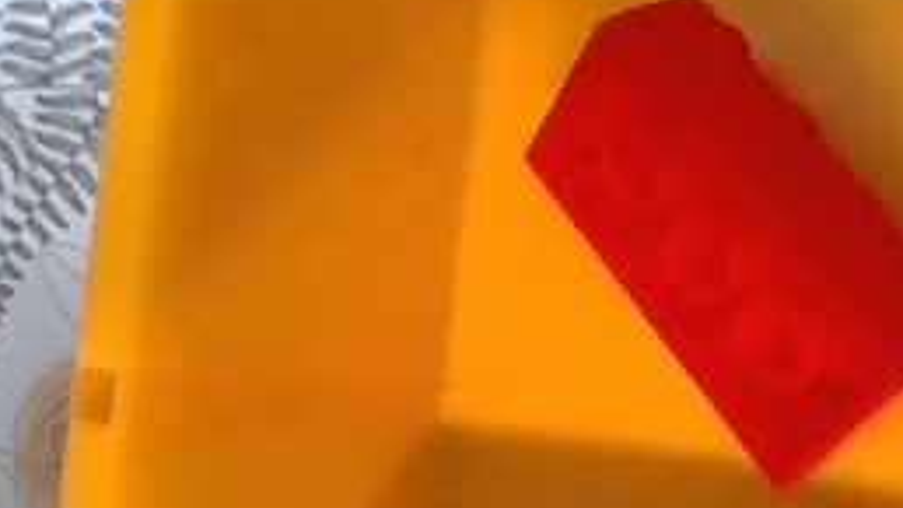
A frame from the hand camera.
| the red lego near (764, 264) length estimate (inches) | 2.5 |
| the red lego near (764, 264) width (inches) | 1.3 |
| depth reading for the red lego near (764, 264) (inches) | 7.0 |
